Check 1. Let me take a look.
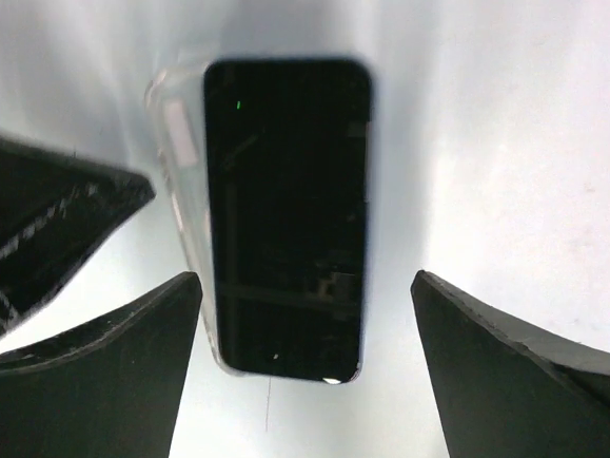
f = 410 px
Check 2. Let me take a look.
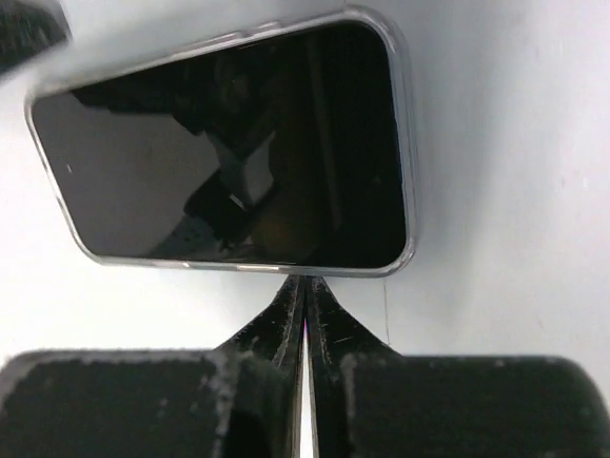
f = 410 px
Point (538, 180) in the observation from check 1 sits 0.19 m from the camera.
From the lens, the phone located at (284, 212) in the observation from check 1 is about 0.20 m away.
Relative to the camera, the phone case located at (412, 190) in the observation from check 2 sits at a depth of 0.13 m.
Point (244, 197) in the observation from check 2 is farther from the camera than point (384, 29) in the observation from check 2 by 0.03 m.
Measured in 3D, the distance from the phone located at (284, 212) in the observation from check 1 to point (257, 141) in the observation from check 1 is 0.03 m.
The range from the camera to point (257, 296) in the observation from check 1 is 0.21 m.
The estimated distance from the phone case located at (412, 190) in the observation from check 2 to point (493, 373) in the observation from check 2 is 0.10 m.
